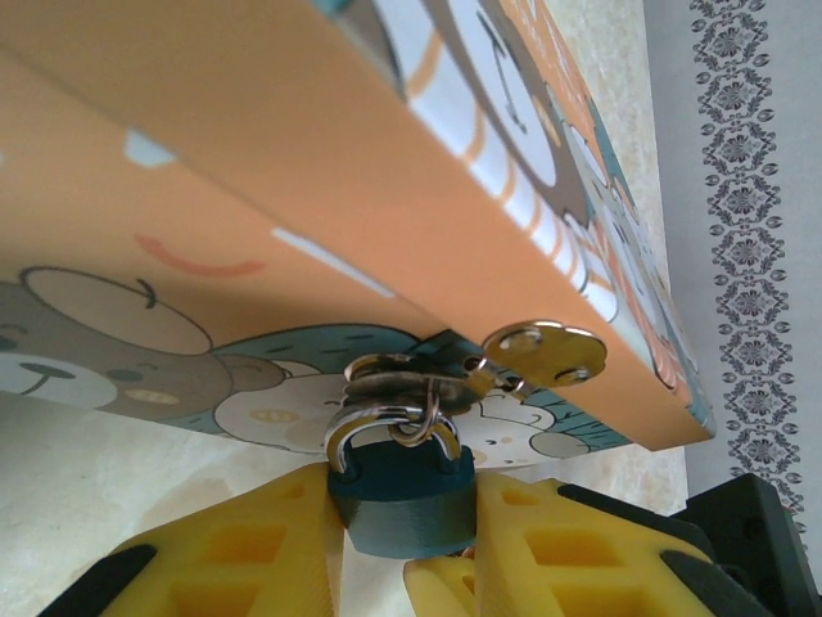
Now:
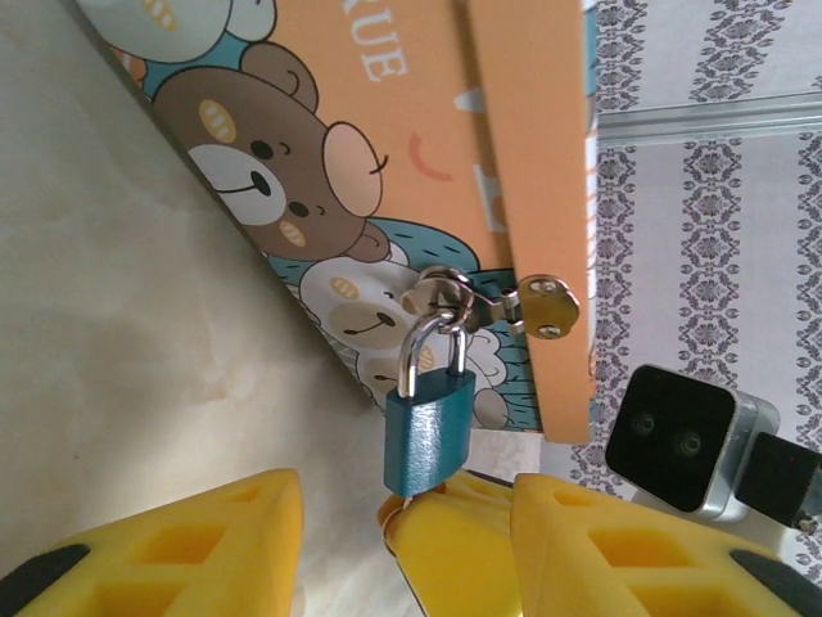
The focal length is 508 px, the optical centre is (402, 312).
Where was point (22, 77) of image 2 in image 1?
out of view
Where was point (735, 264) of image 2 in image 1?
out of view
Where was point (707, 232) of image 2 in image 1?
out of view
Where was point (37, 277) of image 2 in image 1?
out of view
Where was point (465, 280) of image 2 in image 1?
moved
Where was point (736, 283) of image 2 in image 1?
out of view
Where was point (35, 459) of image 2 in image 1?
out of view
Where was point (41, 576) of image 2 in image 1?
on the gripper
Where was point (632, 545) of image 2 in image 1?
on the gripper
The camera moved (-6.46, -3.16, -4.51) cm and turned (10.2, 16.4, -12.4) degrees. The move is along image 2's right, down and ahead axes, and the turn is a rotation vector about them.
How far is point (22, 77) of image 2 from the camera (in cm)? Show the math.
Match in image 1: out of view, so can't triangulate
Depth ~ 7.5 cm
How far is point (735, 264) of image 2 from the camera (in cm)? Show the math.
Match in image 1: out of view, so can't triangulate
Depth ~ 67.2 cm
